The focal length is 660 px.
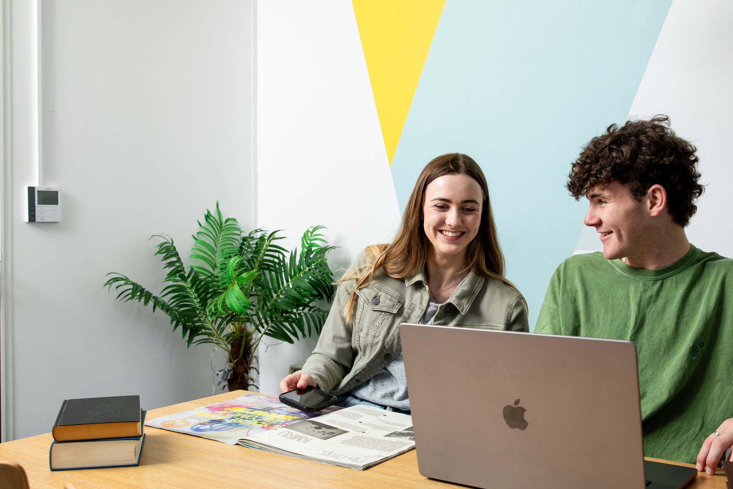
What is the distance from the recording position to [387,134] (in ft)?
10.6

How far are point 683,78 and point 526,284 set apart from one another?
3.29ft

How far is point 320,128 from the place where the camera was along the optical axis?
3.49 meters

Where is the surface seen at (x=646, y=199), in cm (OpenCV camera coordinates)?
(70, -11, 165)

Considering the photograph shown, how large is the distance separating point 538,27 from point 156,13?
1.88 m

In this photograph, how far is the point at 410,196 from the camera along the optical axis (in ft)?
7.47

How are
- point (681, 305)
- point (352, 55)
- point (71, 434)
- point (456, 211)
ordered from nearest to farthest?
point (71, 434)
point (681, 305)
point (456, 211)
point (352, 55)

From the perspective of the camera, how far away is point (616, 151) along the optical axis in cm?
166

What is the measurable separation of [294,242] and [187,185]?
24.9 inches

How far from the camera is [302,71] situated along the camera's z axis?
3568mm

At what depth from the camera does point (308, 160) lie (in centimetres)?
355

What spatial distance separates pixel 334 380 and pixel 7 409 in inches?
65.2

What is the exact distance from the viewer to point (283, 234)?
3.67 m

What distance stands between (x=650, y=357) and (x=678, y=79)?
1290 mm

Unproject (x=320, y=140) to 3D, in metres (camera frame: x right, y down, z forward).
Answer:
(-0.24, -0.55, 3.49)

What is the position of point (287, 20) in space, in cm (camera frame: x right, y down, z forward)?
(-43, -122, 365)

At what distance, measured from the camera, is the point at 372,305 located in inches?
80.6

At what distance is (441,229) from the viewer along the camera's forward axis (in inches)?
81.9

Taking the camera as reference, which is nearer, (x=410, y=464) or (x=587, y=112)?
(x=410, y=464)

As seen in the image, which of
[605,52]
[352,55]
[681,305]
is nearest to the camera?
[681,305]

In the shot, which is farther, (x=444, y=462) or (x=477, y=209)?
(x=477, y=209)

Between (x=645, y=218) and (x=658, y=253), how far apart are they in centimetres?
10

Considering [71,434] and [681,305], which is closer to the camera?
[71,434]
